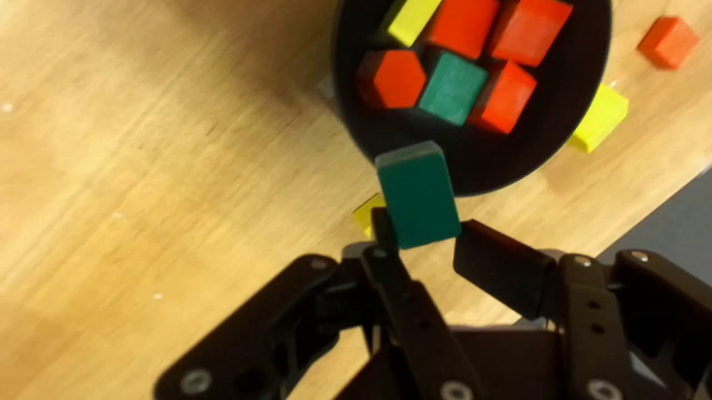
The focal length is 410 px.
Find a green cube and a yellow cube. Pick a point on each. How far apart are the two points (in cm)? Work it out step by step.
Green cube: pixel (453, 89), depth ≈ 27.0 cm
Yellow cube: pixel (414, 20), depth ≈ 24.7 cm
Gap across the image ≈ 4.6 cm
Depth gap = 27.0 − 24.7 = 2.3 cm
Distance = √(gap across the image² + depth gap²) = √(4.6² + 2.3²) = 5.1 cm
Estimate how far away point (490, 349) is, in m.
0.089
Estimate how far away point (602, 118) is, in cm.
30.2
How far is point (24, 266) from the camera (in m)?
0.289
